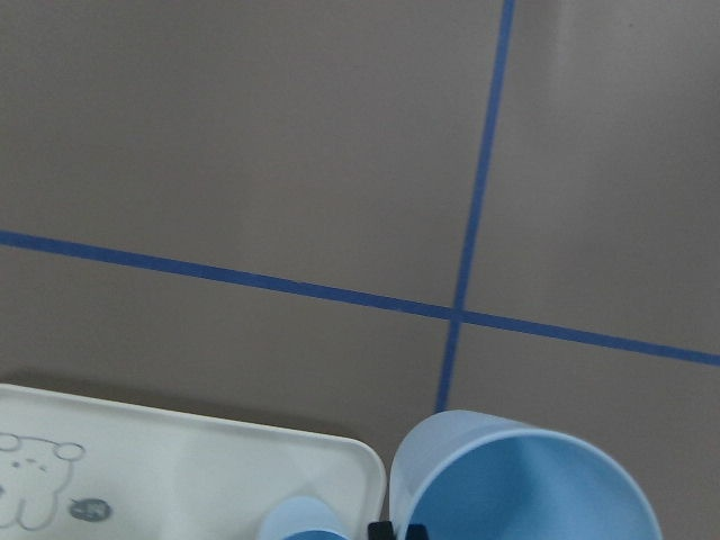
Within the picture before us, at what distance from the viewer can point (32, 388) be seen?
1.164 feet

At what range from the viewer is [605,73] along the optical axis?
0.465 meters

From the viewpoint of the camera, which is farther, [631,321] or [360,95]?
[631,321]

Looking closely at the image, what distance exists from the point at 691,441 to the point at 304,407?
0.350m

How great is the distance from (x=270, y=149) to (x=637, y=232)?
1.071 ft

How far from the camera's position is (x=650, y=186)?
46.9 centimetres

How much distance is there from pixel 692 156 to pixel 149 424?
1.694ft

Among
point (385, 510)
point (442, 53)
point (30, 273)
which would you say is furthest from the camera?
point (442, 53)

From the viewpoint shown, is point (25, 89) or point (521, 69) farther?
point (521, 69)

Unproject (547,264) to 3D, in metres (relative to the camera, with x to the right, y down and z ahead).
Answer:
(0.159, -0.007, 0.446)

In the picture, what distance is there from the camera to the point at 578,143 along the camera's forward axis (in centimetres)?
45.7

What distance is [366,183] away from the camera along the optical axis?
0.418m

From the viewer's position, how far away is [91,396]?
372mm

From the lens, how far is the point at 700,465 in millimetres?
468

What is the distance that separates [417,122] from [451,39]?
0.078m

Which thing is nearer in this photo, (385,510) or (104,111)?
(104,111)

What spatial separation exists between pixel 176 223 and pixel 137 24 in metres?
0.152

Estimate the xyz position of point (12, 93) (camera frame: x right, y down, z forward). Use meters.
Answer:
(-0.248, -0.128, 0.371)

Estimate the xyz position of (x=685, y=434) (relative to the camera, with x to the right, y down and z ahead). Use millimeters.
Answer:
(291, 145, 466)

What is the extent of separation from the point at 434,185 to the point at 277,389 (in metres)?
0.206

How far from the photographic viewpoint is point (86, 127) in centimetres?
37.9

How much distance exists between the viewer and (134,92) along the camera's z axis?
38.7 centimetres

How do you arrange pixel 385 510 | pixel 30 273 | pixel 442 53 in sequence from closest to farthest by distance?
1. pixel 30 273
2. pixel 385 510
3. pixel 442 53
